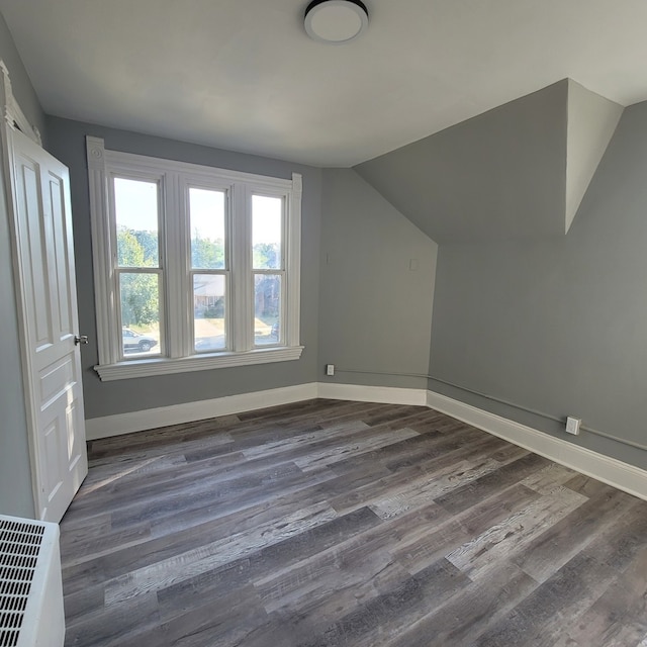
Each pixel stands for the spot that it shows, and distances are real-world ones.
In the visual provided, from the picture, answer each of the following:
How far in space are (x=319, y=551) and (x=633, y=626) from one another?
1359 millimetres

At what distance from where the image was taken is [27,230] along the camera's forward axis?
5.64 ft

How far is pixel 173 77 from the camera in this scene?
2.06 metres

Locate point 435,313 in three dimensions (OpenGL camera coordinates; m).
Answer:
(1.19, 0.10, -3.86)

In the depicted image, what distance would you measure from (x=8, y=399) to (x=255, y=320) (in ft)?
7.47

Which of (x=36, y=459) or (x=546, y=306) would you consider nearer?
(x=36, y=459)

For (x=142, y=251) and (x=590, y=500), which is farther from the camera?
(x=142, y=251)

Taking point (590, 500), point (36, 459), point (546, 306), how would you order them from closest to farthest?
point (36, 459)
point (590, 500)
point (546, 306)

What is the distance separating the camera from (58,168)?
210 cm

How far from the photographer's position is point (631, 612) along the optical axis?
1578 millimetres

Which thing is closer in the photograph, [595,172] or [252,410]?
[595,172]

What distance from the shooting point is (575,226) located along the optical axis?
263 centimetres

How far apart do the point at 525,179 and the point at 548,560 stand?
7.77ft

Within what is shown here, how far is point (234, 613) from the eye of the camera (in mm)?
1526

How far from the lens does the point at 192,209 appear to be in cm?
323

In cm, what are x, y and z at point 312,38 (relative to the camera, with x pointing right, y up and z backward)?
(-5, 132, -169)

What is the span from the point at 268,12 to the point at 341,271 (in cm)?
250

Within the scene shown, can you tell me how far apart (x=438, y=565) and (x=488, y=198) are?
257 cm

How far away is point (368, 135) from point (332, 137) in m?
0.29

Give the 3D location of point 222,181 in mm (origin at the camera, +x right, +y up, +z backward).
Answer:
(-908, 1283, -3285)

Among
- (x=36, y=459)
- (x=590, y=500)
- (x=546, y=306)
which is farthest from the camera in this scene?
(x=546, y=306)

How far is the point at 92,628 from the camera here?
1.44 meters

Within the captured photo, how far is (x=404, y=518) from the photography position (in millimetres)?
2133
